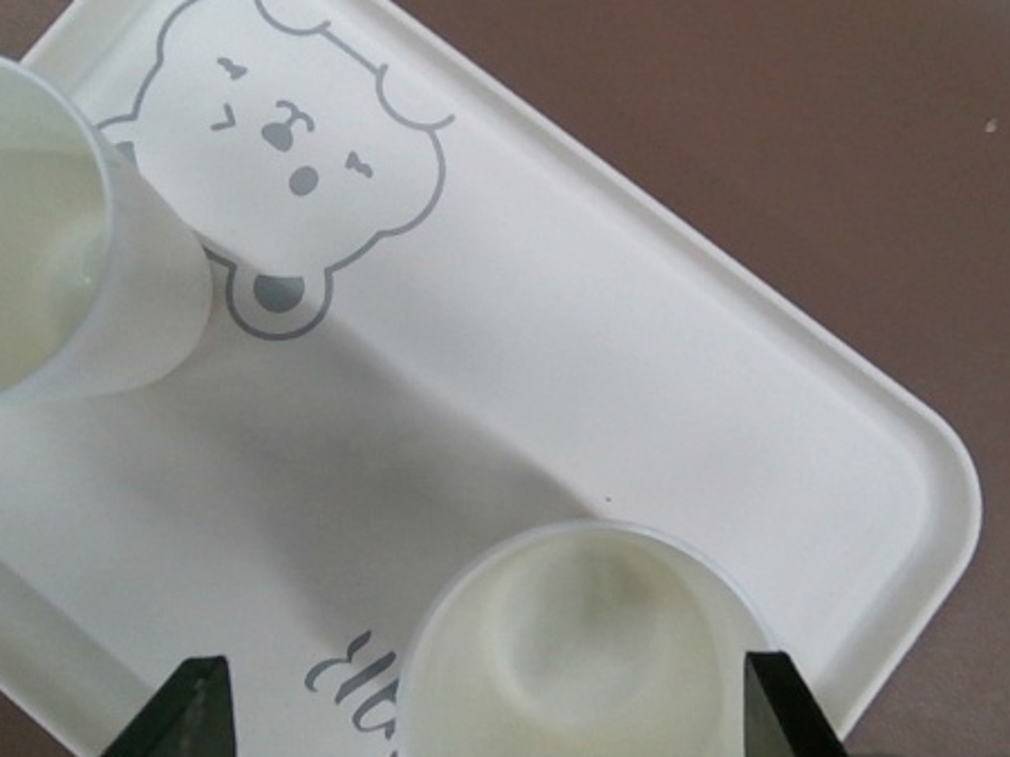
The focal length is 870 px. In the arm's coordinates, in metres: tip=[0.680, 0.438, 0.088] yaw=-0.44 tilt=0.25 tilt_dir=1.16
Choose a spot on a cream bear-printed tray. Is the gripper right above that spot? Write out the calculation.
Cream bear-printed tray: pixel (466, 346)
Going straight down, the gripper lands at: (507, 600)
Offset right in the picture: about -0.012 m
Offset up in the picture: about 0.074 m
Picture right, in the arm's axes = (cos(yaw), sin(yaw)) = (cos(-0.44), sin(-0.44)) = (0.905, -0.426)
Picture up, in the arm's axes = (-sin(yaw), cos(yaw)) = (0.426, 0.905)
Move = offset right * picture right + offset up * picture up = -0.012 * (0.905, -0.426) + 0.074 * (0.426, 0.905) = (0.021, 0.072) m
Goal = tip + move = (0.680, 0.438) + (0.021, 0.072) = (0.701, 0.510) m
Length of the move = sqrt(0.021^2 + 0.072^2) = 0.075 m
Lined up (within 0.02 m)? 0.075 >= 0.02, so no
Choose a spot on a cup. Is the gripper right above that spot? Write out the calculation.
Cup: pixel (5, 258)
Going straight down, the gripper lands at: (507, 600)
Offset right in the picture: about -0.139 m
Offset up in the picture: about 0.097 m
Picture right, in the arm's axes = (cos(yaw), sin(yaw)) = (cos(-0.44), sin(-0.44)) = (0.905, -0.426)
Picture up, in the arm's axes = (-sin(yaw), cos(yaw)) = (0.426, 0.905)
Move = offset right * picture right + offset up * picture up = -0.139 * (0.905, -0.426) + 0.097 * (0.426, 0.905) = (-0.084, 0.147) m
Goal = tip + move = (0.680, 0.438) + (-0.084, 0.147) = (0.596, 0.585) m
Length of the move = sqrt((-0.084)^2 + 0.147^2) = 0.169 m
Lined up (within 0.02 m)? 0.169 >= 0.02, so no
